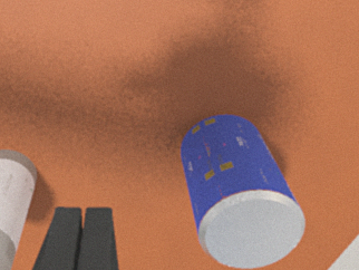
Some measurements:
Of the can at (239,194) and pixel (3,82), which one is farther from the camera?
Between pixel (3,82) and the can at (239,194), the one lying at greater depth is pixel (3,82).
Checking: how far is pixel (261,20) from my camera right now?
Relative to the camera, pixel (261,20) sits at a depth of 33.7 centimetres.
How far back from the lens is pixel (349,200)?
From the viewpoint of this photo, pixel (349,200) is 45.2 centimetres away.
